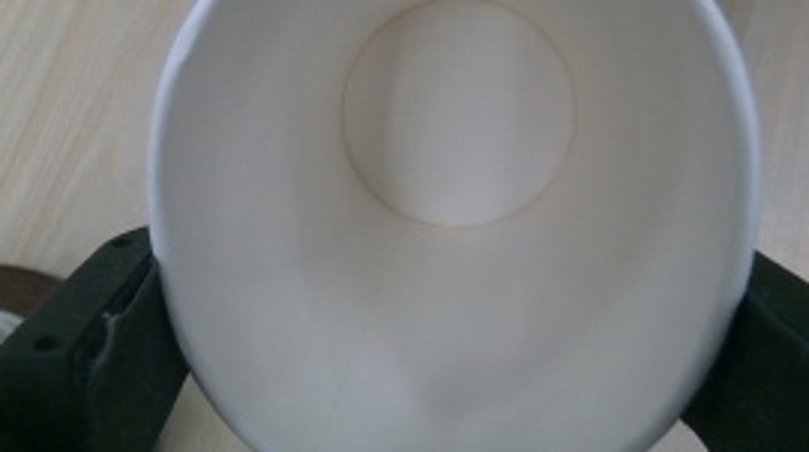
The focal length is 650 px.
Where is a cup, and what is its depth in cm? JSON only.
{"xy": [450, 187], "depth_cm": 14.9}
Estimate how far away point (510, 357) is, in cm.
10.0
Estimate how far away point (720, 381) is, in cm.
8.2
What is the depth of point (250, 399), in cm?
8.7
